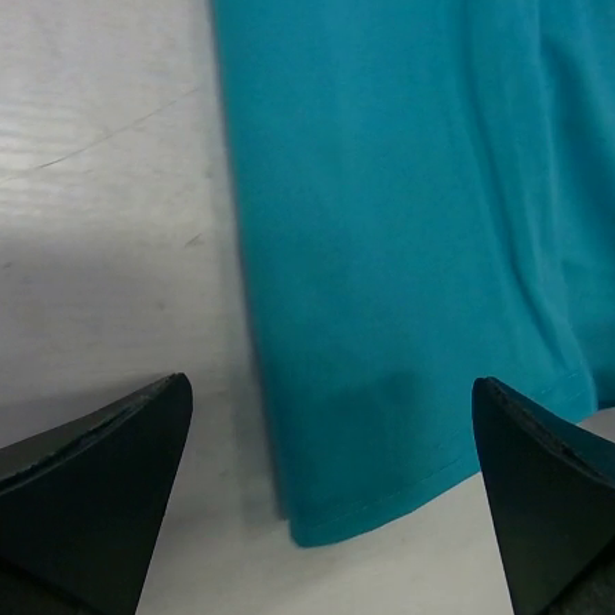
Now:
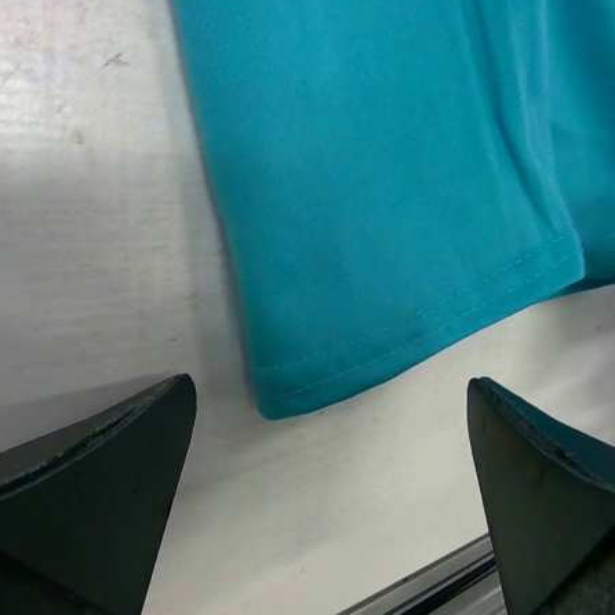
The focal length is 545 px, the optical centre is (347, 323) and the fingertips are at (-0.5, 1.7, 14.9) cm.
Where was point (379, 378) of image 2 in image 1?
[406, 509]
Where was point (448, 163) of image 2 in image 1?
[468, 309]
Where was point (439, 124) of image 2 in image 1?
[459, 277]
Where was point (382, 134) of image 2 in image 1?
[409, 287]
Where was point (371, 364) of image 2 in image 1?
[397, 495]
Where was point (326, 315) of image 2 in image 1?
[355, 449]
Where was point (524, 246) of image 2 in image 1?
[539, 382]
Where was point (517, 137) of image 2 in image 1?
[532, 286]
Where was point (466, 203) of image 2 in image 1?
[484, 343]
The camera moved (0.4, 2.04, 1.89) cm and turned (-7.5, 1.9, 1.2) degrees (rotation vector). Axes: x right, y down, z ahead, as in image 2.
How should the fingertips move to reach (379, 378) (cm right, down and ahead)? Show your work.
In image 1: (406, 509)
Lens distortion: small
Corrected for the turn = (406, 509) rotated by (7.5, -1.9, -1.2) degrees = (389, 431)
Shift in y = 431 - 378 = 53 px
Pixels from centre = 431 - 323 = 108 px
Depth = (focal length * move down - pixels from centre * move ahead) / shift = (545 * 2.04 - 108 * 1.89) / 53 = (1111.8 - 204.12) / 53 = 907.68 / 53 = 17.1 cm
Right of the camera = (x - centre x) * depth / focal length = (379 - 347) * 17.1 / 545 = 1.0 cm
Down from the camera = (y - centre y) * depth / focal length = (378 - 323) * 17.1 / 545 = 1.7 cm
From the fingertips = (right, down, depth) - fingertips = (1.0, 1.7, 17.1) - (-0.5, 1.7, 14.9) = (1.5, 0.0, 2.2) cm
Between the fingers? maybe
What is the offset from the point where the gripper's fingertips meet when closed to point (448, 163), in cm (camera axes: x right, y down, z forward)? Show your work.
In image 1: (468, 309)
Lens distortion: small
Corrected for the turn = (468, 309) rotated by (7.5, -1.9, -1.2) degrees = (449, 235)
Shift in y = 235 - 163 = 72 px
Pixels from centre = 235 - 323 = -88 px
Depth = (focal length * move down - pixels from centre * move ahead) / shift = (545 * 2.04 - (-88) * 1.89) / 72 = (1111.8 - (-166.32)) / 72 = 1278.12 / 72 = 17.8 cm
Right of the camera = (x - centre x) * depth / focal length = (448 - 347) * 17.8 / 545 = 3.3 cm
Down from the camera = (y - centre y) * depth / focal length = (163 - 323) * 17.8 / 545 = -5.2 cm
From the fingertips = (right, down, depth) - fingertips = (3.3, -5.2, 17.8) - (-0.5, 1.7, 14.9) = (3.8, -6.9, 2.9) cm
Between the fingers? no
